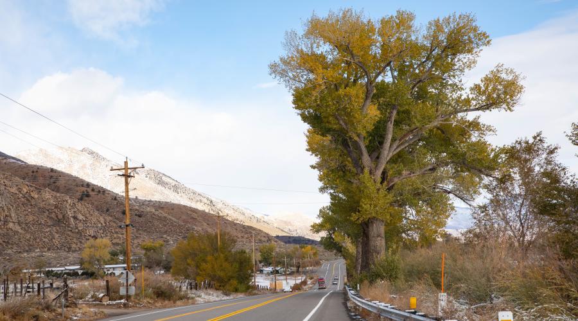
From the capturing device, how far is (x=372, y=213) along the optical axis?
69.8ft

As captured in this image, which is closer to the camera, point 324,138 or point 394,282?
point 394,282

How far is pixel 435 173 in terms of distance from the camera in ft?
79.0

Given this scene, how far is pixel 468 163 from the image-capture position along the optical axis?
895 inches

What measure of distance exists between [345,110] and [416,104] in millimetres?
4212

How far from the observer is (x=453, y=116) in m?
23.0

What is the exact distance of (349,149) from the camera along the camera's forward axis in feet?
79.2

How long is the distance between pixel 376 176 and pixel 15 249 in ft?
230

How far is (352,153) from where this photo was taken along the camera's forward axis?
942 inches

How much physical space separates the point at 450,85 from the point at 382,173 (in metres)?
5.49

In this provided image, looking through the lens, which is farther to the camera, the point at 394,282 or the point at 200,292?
the point at 200,292

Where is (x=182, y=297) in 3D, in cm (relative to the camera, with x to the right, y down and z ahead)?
(-761, 976, 3347)

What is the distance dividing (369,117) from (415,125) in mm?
2779

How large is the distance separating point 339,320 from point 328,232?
48.5m

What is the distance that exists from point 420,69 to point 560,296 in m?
16.6

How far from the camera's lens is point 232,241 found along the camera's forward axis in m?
61.0

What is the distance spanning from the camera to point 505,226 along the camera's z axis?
24250 mm

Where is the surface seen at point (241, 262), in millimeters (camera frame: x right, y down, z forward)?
(-6080, 13017, 59750)

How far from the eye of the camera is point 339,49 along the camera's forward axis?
21.6 m

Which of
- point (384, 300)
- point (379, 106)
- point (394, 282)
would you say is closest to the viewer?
point (384, 300)

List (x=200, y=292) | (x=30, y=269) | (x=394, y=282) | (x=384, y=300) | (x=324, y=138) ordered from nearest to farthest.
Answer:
(x=384, y=300)
(x=394, y=282)
(x=324, y=138)
(x=200, y=292)
(x=30, y=269)

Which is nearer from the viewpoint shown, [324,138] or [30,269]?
[324,138]

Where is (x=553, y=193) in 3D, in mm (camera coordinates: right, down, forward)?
(9590, 1200, 17062)
